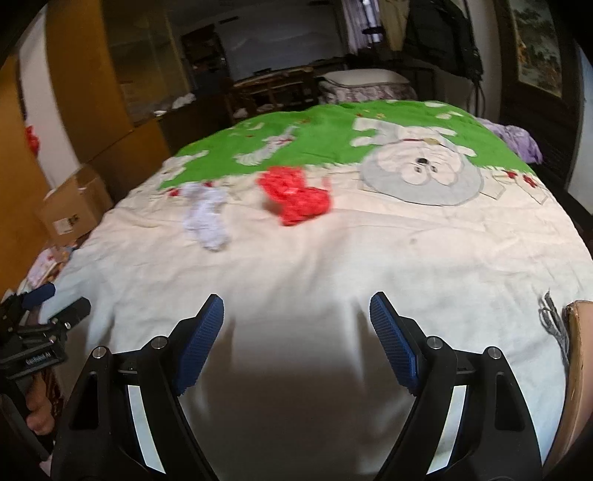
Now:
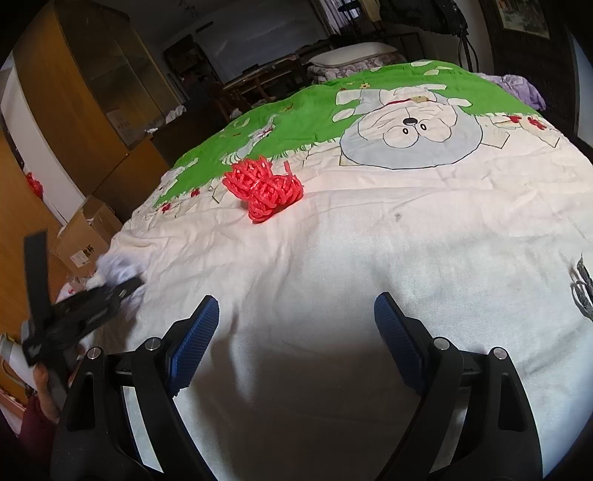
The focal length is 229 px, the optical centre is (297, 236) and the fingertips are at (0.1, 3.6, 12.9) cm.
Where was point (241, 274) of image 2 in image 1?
[269, 270]
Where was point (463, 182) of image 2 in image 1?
[462, 222]
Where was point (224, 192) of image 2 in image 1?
[245, 191]
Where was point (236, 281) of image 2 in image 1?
[262, 275]
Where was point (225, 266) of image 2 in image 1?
[252, 260]
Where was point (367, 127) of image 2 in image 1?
[384, 159]
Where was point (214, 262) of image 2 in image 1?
[239, 254]
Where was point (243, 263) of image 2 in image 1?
[271, 260]
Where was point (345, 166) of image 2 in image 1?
[364, 190]
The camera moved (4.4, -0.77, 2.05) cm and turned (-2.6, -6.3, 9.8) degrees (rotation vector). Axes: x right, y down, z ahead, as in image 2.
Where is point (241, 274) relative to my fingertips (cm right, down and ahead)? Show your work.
Same point in image 1: (269, 270)
Lens distortion: small
Without the rotation = (269, 270) rotated by (2.6, 6.3, -9.8) degrees = (300, 261)
Parallax in x = 300 − 241 = 59 px
Pixels from centre = 300 − 297 = 3 px
Depth = (focal length × move right − pixels from centre × move ahead) ÷ parallax = (229 × 4.4 − 3 × 2.05) ÷ 59 = (1007.6 − 6.15) ÷ 59 = 1001.45 ÷ 59 = 17.0 cm
Right of the camera ≈ -4.3 cm
Down from the camera ≈ 2.9 cm
From the fingertips = (right, down, depth) − fingertips = (-4.3, 2.9, 17.0) − (0.1, 3.6, 12.9) = (-4.4, -0.7, 4.1) cm
Is that point where the fingertips would close? no
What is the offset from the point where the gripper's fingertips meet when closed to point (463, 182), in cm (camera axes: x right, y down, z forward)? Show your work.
Same point in image 1: (462, 222)
Lens distortion: too large to triangulate
Depth ≈ 13.4 cm
Right of the camera ≈ 12.3 cm
Down from the camera ≈ -4.1 cm
From the fingertips = (right, down, depth) − fingertips = (12.3, -4.1, 13.4) − (0.1, 3.6, 12.9) = (12.2, -7.7, 0.5) cm
Is that point where the fingertips would close? no
